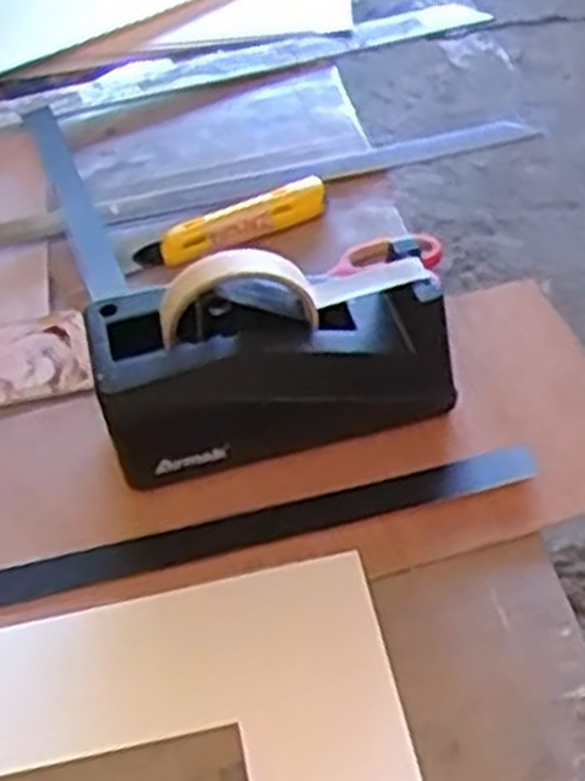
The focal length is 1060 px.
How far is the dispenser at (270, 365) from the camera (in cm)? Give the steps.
Edges: (98, 400), (446, 314)
True size ≈ 20.6 cm
Size in pixels = √((446 − 98)² + (400 − 314)²) = 358 px
Depth = focal length × true size ÷ size in pixels = 1060 × 20.6 ÷ 358 = 61.0 cm
